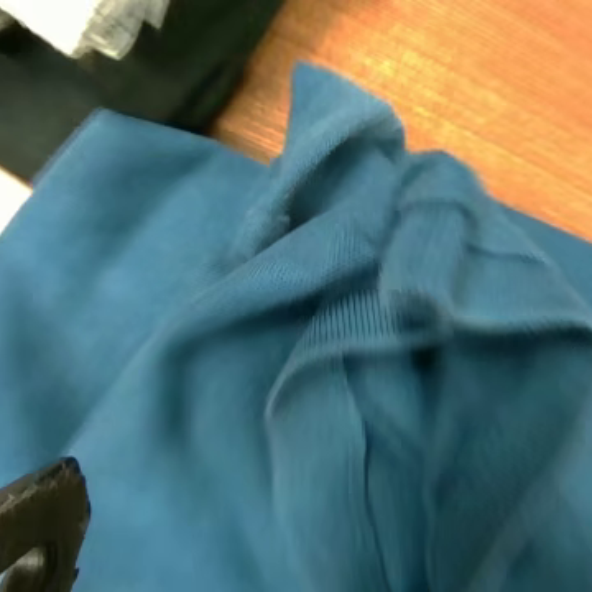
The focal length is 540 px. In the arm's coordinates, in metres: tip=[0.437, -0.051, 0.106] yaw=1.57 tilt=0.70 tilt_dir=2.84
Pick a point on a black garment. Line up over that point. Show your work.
Black garment: pixel (7, 92)
Going straight down, the gripper lands at: (274, 443)
Offset right in the image: about -0.097 m
Offset up in the image: about 0.117 m
Image right, in the arm's axes = (cos(yaw), sin(yaw)) = (cos(1.57), sin(1.57)) = (0.001, 1.000)
Image up, in the arm's axes = (-sin(yaw), cos(yaw)) = (-1.000, 0.001)
Move = offset right * image right + offset up * image up = -0.097 * (0.001, 1.000) + 0.117 * (-1.000, 0.001) = (-0.117, -0.097) m
Goal = tip + move = (0.437, -0.051) + (-0.117, -0.097) = (0.320, -0.148) m
Distance to move = sqrt((-0.117)^2 + (-0.097)^2) = 0.152 m
Lined up already (within 0.02 m)? 0.152 >= 0.02, so no
